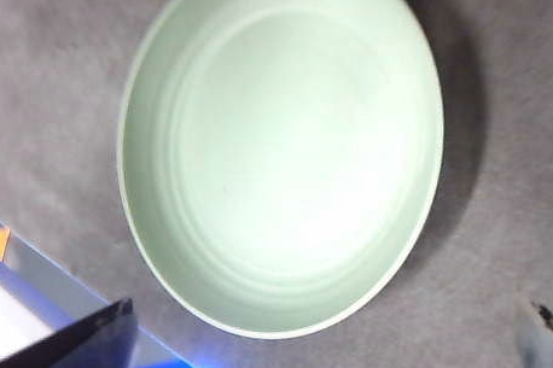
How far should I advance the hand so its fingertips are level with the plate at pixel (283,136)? around 167 millimeters
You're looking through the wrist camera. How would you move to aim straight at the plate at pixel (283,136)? left 24 millimeters, up 4 millimeters
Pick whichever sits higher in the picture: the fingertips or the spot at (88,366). the fingertips
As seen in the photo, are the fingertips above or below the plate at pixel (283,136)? below
